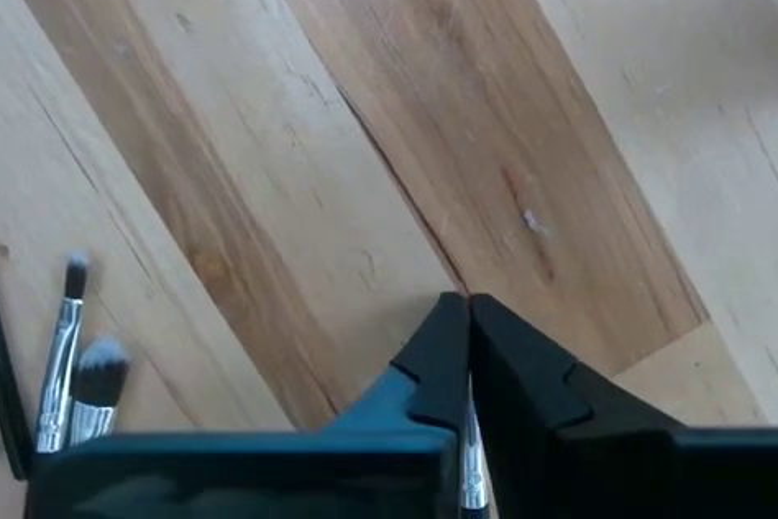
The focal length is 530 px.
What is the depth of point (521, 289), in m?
0.086
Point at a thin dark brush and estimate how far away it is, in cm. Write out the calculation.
Location: (102, 372)
Edge pixels: (91, 404), (111, 339)
Span in the image = √((111 − 91)² + (404 − 339)²) = 68 px
True span ≈ 1.1 cm
Distance from the camera = focal length × true span / span in the image = 530 × 1.1 / 68 = 8.6 cm
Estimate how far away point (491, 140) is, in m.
0.082
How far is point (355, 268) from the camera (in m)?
0.088
